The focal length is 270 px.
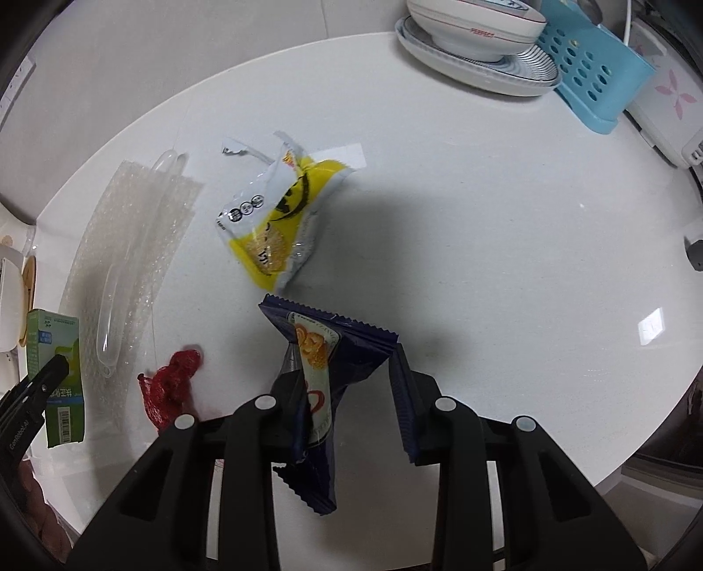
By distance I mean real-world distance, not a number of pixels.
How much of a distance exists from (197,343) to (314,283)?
0.318 ft

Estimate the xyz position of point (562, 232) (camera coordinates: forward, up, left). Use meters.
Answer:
(0.164, 0.043, -0.159)

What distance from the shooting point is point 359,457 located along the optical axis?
0.142 m

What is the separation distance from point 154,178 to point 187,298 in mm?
151

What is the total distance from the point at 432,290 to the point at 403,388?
0.091m

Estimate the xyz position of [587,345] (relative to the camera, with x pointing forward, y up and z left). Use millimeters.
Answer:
(144, -43, -170)

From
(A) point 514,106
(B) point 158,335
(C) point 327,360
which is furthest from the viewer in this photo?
(A) point 514,106

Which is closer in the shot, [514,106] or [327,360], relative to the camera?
[327,360]

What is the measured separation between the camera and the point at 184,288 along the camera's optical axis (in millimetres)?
175

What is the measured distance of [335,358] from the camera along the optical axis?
100mm

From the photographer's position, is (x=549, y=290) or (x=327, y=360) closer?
(x=327, y=360)

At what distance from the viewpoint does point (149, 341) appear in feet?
0.551

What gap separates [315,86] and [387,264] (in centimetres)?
20.2

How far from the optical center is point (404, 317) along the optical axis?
0.160 meters

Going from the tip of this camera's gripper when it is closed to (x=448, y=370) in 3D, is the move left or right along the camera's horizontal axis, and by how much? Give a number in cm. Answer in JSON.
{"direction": "right", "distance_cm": 5.3}

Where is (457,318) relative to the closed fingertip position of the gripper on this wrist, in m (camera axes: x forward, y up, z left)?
(0.028, 0.017, -0.060)

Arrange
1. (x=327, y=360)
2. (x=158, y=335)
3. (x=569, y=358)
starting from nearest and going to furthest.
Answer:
1. (x=327, y=360)
2. (x=569, y=358)
3. (x=158, y=335)

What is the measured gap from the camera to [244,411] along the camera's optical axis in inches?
2.67

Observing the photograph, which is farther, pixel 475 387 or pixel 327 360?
pixel 475 387

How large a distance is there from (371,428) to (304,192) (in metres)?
0.141

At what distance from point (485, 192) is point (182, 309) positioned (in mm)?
241

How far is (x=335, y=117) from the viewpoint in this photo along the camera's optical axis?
20.1 cm

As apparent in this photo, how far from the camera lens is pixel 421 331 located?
0.157 m

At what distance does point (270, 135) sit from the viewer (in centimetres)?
20.1

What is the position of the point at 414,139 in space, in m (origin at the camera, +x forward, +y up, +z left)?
(0.189, 0.118, -0.045)

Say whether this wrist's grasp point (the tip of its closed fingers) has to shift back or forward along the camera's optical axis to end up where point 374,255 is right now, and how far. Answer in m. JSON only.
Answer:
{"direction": "forward", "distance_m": 0.040}

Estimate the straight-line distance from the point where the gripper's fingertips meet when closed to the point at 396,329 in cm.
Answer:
3.8
